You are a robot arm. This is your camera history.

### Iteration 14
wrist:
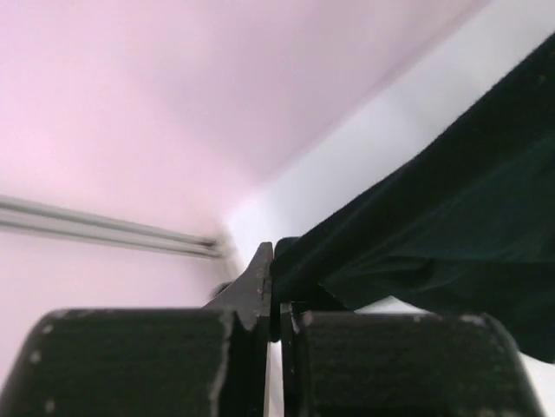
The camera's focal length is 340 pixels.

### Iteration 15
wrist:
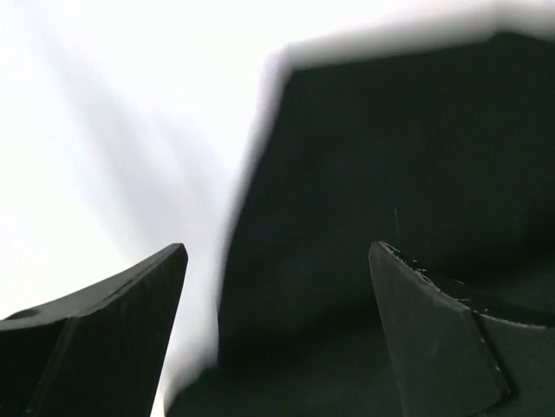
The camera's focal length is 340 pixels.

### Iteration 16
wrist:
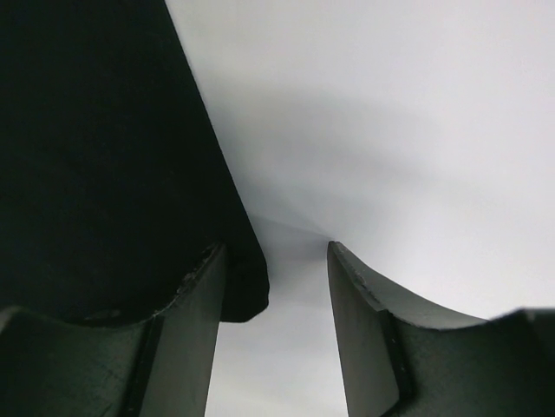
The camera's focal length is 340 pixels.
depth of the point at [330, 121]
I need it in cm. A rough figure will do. 12 cm
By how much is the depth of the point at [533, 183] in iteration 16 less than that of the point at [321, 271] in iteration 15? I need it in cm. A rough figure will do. 12 cm
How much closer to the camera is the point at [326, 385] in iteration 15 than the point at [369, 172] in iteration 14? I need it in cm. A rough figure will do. 30 cm
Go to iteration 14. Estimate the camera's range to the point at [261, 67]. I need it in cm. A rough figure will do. 41 cm
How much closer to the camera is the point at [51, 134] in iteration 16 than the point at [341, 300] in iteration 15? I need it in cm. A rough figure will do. 11 cm
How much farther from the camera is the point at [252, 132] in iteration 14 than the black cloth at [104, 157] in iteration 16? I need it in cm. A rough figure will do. 35 cm
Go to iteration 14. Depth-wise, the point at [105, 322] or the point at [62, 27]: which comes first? the point at [105, 322]
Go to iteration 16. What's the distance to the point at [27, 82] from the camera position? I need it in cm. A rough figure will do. 13 cm
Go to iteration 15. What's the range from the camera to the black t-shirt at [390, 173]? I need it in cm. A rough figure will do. 23 cm
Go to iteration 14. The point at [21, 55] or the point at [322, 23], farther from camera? the point at [322, 23]
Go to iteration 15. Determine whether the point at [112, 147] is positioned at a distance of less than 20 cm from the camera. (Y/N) N
